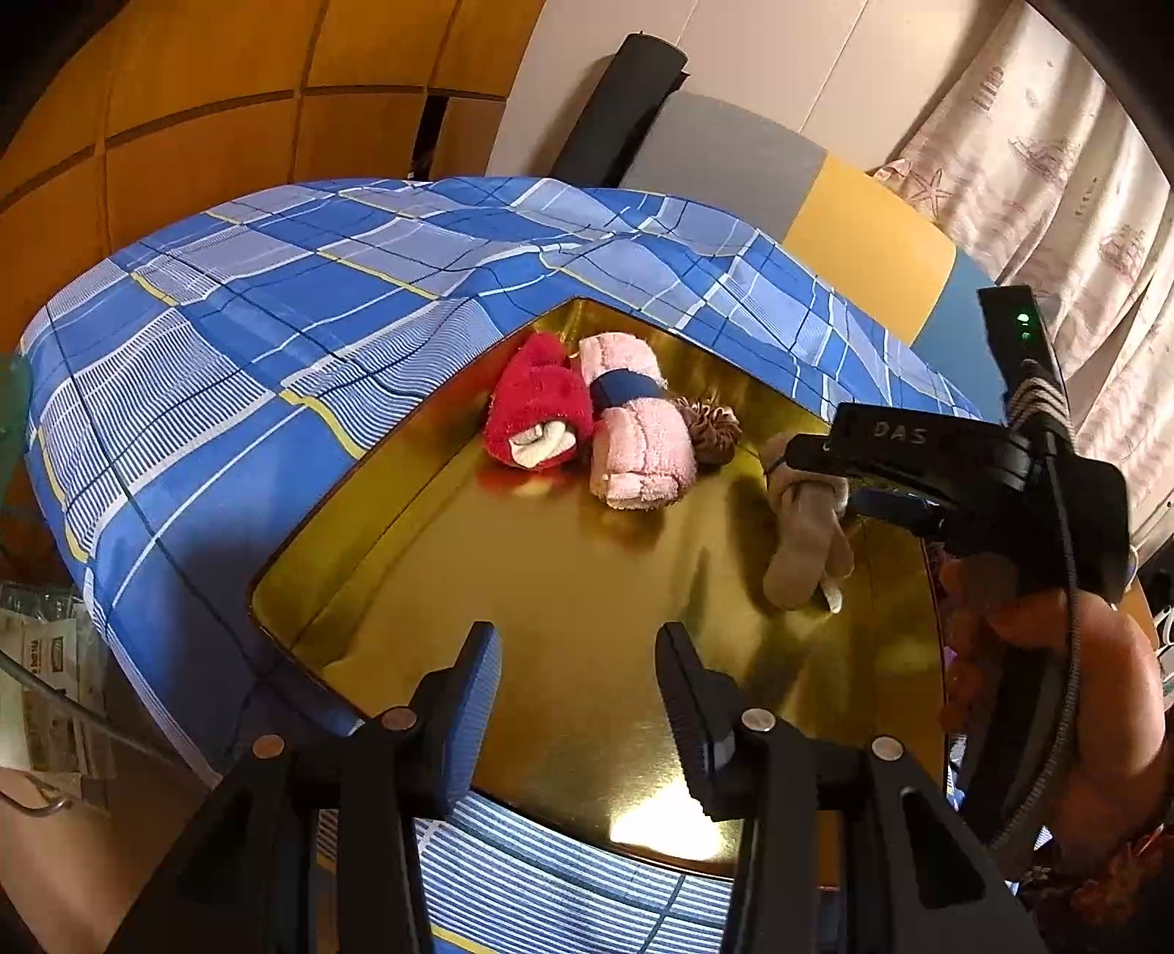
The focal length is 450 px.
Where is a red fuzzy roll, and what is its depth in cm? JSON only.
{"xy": [540, 404], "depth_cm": 22.4}
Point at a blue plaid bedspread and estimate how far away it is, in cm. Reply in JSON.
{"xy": [221, 353], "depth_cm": 21.7}
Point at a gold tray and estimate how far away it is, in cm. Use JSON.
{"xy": [382, 470], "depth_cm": 15.8}
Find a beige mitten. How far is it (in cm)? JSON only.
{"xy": [808, 536], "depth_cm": 22.0}
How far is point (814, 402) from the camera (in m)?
0.411
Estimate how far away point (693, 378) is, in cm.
29.5
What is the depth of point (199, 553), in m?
0.145
